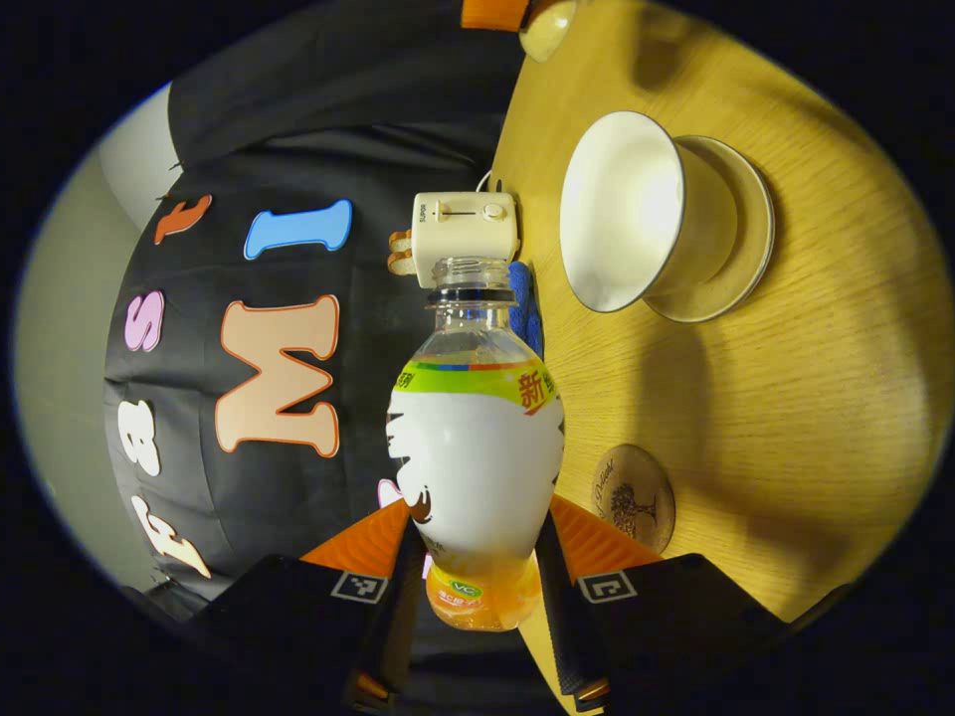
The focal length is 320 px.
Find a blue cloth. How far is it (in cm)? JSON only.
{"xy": [525, 316], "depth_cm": 43.6}
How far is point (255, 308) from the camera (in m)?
0.673
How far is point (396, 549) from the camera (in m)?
0.092
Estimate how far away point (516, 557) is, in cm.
10.2
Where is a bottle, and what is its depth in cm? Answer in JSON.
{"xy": [477, 404], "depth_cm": 9.1}
